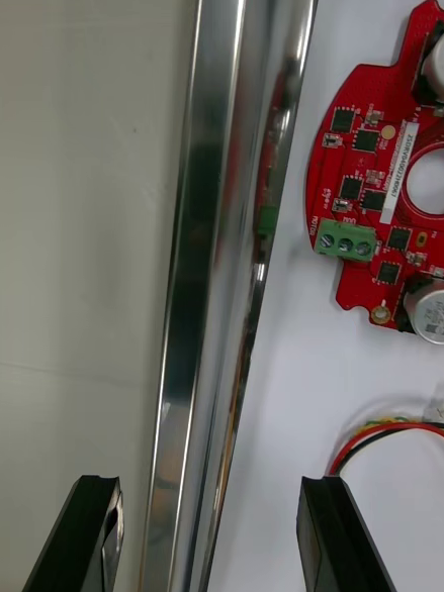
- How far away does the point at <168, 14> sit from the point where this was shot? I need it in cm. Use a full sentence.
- The point at <168, 14> has a depth from the camera of 11.2 centimeters.
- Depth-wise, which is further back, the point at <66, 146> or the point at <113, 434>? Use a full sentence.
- Depth comparison of the point at <66, 146> and the point at <113, 434>: the farther is the point at <113, 434>.
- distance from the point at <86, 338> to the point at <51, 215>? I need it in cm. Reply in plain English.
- Straight-line distance, the point at <86, 338> to the point at <51, 215>: 4.6 centimeters.
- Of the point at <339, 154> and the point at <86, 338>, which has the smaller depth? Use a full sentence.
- From the camera's viewpoint, the closer of the point at <339, 154> and the point at <86, 338> is the point at <339, 154>.
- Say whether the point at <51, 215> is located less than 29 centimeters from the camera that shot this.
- Yes.
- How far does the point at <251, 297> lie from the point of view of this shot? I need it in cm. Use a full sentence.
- The point at <251, 297> has a depth from the camera of 13.3 centimeters.
